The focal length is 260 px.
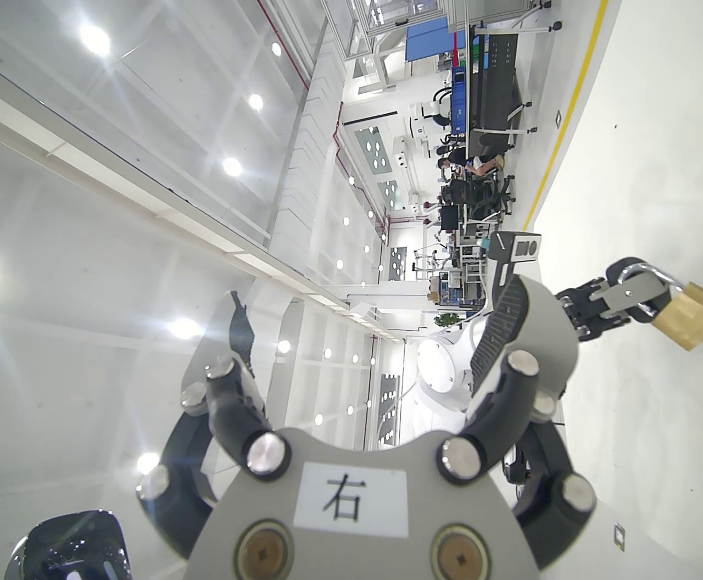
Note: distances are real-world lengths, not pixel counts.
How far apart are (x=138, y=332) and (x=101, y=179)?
1583 mm

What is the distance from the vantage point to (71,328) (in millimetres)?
2214

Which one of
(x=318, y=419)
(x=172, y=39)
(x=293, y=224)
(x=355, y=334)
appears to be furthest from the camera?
(x=355, y=334)

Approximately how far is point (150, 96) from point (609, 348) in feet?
13.648

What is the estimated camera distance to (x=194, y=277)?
3.420 meters

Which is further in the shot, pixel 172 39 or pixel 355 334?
pixel 355 334

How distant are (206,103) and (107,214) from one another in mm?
2045

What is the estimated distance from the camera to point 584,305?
24.9 cm

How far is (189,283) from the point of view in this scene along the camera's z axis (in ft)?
10.997

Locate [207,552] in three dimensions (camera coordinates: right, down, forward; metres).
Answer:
(-0.030, 0.058, 0.049)

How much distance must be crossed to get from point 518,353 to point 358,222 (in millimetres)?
7515

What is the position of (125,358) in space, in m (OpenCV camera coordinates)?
(-2.396, 0.906, 2.663)

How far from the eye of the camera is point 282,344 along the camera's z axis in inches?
183.92

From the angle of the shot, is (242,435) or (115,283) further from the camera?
(115,283)

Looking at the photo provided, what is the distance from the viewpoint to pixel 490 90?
268.1 cm

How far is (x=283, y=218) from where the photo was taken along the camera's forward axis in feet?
14.436

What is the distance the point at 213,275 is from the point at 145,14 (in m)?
3.133

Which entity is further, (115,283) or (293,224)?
(293,224)

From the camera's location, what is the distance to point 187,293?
331.1 cm

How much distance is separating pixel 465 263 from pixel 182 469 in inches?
231.53

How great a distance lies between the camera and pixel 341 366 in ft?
20.602

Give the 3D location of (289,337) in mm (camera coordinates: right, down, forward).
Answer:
(-1108, 1151, 4796)

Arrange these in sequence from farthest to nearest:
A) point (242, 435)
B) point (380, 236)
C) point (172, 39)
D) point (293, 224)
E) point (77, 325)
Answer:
point (380, 236) > point (293, 224) > point (172, 39) > point (77, 325) > point (242, 435)
